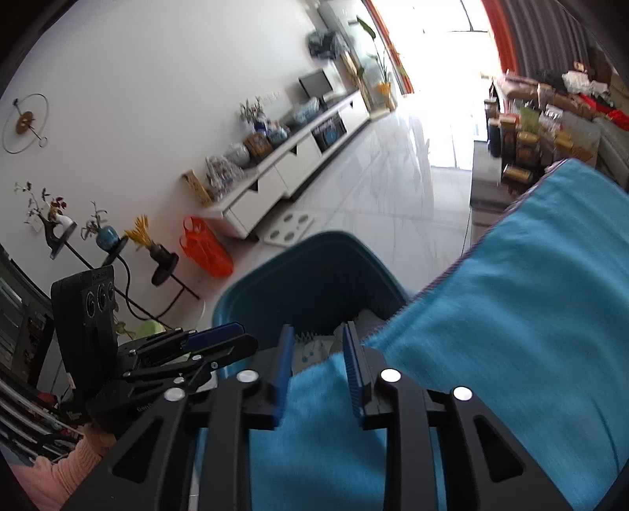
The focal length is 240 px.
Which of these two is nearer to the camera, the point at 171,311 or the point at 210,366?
the point at 210,366

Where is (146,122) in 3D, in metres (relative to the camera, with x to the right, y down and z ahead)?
(-1.081, -0.947, 1.018)

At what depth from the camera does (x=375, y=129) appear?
208.4cm

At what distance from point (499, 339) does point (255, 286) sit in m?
0.267

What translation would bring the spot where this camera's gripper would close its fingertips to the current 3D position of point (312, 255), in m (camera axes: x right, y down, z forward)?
(-0.007, -0.057, 0.173)

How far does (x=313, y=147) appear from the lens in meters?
1.703

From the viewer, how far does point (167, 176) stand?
4.070 ft

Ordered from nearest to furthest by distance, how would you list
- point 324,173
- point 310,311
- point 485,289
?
point 485,289 < point 310,311 < point 324,173

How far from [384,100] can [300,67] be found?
1087 mm

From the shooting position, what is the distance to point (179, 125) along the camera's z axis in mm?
1192

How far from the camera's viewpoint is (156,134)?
3.601 feet

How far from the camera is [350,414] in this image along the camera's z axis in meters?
0.108

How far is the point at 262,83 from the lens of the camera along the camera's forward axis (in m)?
1.541

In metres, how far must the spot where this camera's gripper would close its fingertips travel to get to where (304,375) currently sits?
0.029

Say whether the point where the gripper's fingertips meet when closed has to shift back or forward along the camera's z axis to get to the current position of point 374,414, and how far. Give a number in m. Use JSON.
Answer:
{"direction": "back", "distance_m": 0.065}

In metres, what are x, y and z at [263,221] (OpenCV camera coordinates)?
(-0.392, -0.370, 1.695)

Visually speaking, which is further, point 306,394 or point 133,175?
point 133,175

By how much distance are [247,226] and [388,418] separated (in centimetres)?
150.3

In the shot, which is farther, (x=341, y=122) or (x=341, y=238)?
(x=341, y=122)

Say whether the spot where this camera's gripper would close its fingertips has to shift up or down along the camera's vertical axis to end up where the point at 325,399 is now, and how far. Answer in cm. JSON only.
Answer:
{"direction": "down", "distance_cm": 3.4}

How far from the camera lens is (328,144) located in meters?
1.799

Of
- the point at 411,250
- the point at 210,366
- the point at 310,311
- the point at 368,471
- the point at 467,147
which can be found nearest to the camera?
the point at 368,471

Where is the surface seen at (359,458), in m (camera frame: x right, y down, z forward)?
(0.021, 0.090, 0.090)

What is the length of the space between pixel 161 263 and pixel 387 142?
76.17 inches

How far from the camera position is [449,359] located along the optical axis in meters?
0.105

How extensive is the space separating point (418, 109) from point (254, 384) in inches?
117.05

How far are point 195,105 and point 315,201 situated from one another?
114.0 cm
